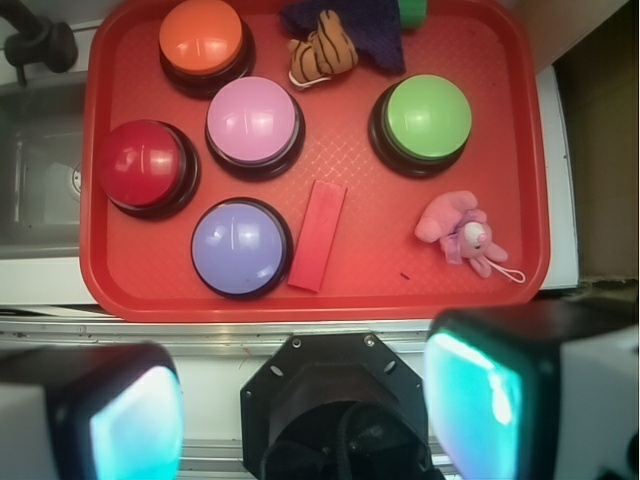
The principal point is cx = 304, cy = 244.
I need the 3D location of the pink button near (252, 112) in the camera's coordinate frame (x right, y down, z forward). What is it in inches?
(-1.6, -4.1, 10.2)
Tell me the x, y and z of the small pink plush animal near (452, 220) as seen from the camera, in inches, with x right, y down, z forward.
(4.7, -0.8, 10.3)
